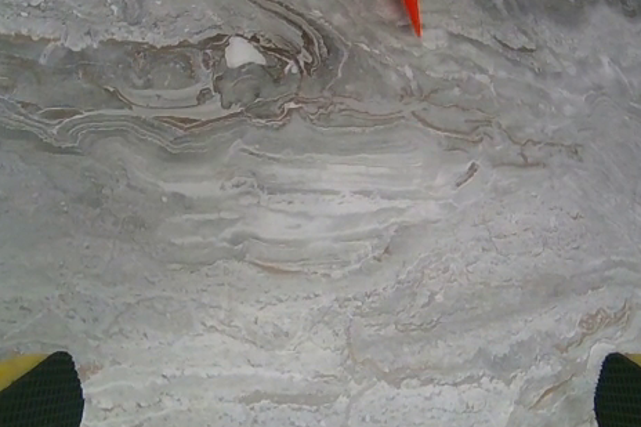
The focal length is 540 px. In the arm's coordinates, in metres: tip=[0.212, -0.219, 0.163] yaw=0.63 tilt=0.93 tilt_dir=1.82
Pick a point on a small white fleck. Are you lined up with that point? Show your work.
Small white fleck: at (243, 53)
Going straight down, the gripper lands at: (172, 394)
Error right in the picture ≈ 0.018 m
Error up in the picture ≈ 0.167 m
Picture right, in the arm's axes = (cos(yaw), sin(yaw)) = (cos(0.63), sin(0.63)) = (0.808, 0.589)
Picture up, in the arm's axes = (-sin(yaw), cos(yaw)) = (-0.589, 0.808)
Move = error right × picture right + error up × picture up = 0.018 × (0.808, 0.589) + 0.167 × (-0.589, 0.808) = (-0.084, 0.146) m
New position = tip + move = (0.212, -0.219) + (-0.084, 0.146) = (0.128, -0.073) m
Distance to move = √((-0.084)² + 0.146²) = 0.168 m
Lined up (within 0.02 m)? 0.168 ≥ 0.02, so no
